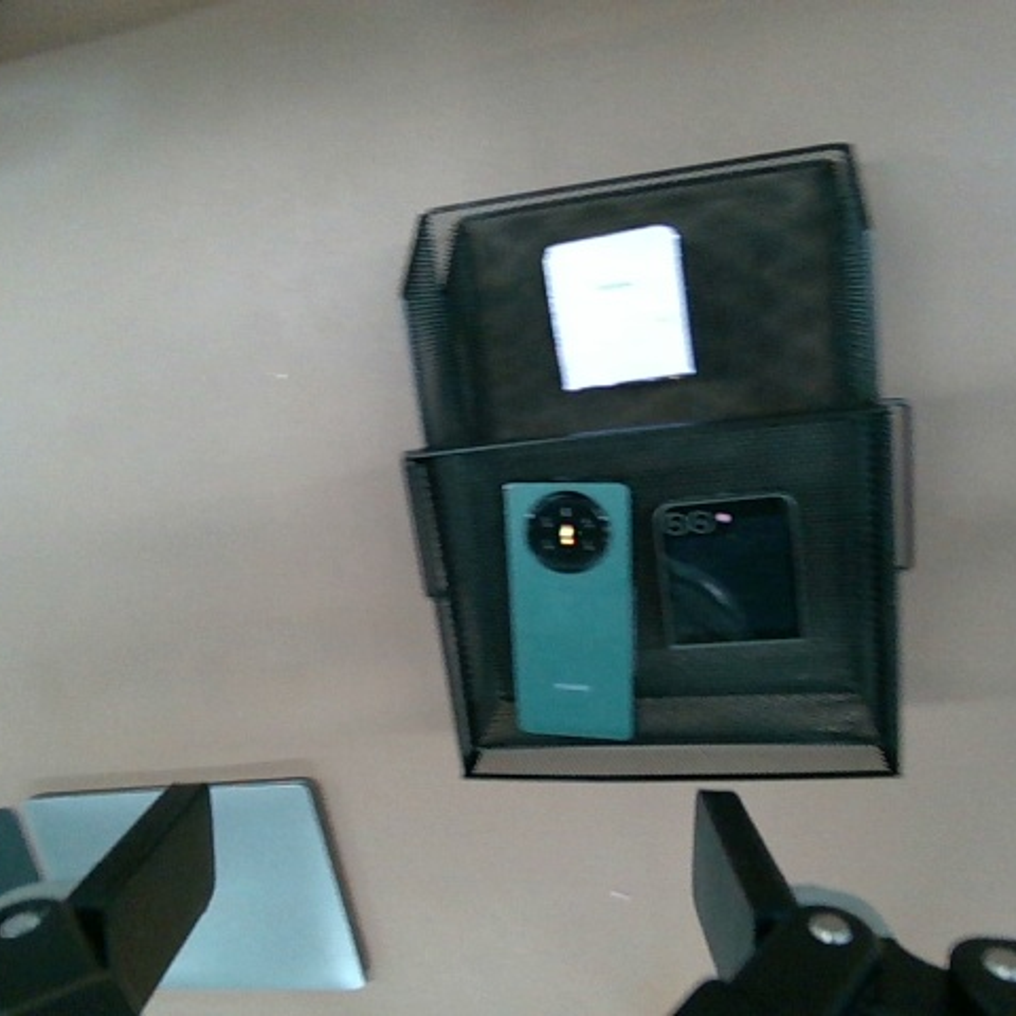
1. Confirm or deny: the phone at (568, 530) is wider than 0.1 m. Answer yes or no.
No
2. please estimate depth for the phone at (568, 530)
~0.455 m
